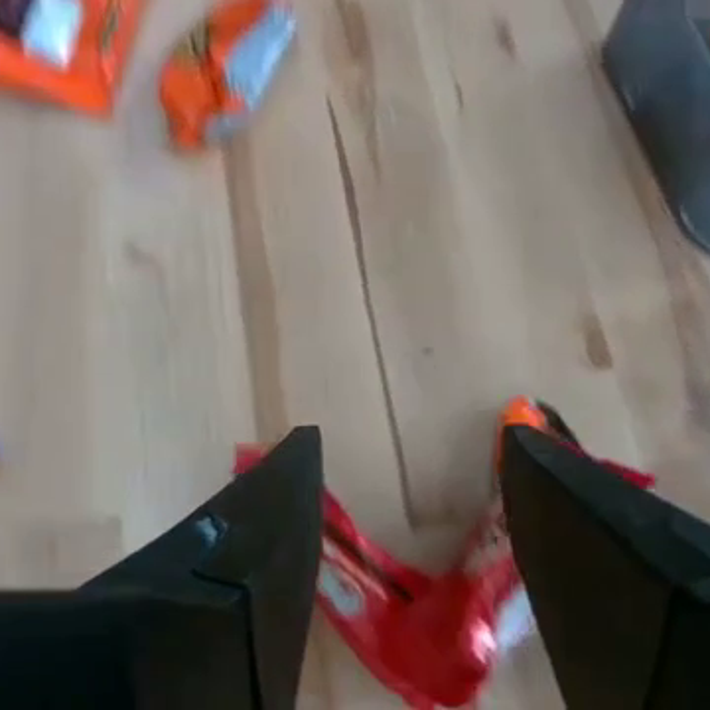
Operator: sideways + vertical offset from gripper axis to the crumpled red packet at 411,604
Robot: 0.1 in right and 2.8 in down
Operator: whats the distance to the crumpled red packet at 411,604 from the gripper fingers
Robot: 3.3 in
